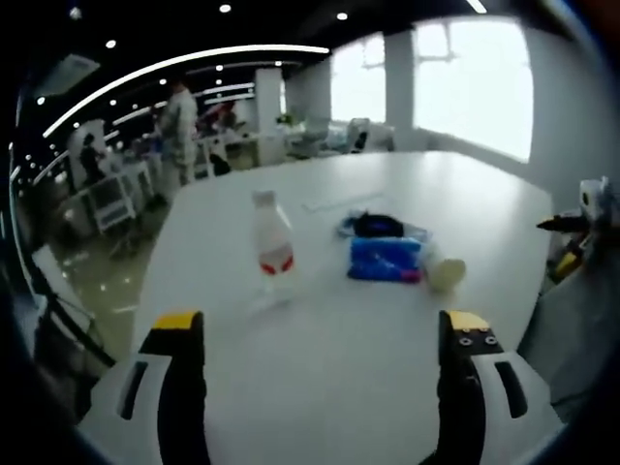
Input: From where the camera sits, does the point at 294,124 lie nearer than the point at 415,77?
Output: No.
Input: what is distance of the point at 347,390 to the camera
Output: 0.18 m.
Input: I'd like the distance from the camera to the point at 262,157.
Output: 2.90 m.
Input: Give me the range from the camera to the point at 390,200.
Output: 0.63 m.
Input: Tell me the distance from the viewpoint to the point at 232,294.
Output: 0.31 m.
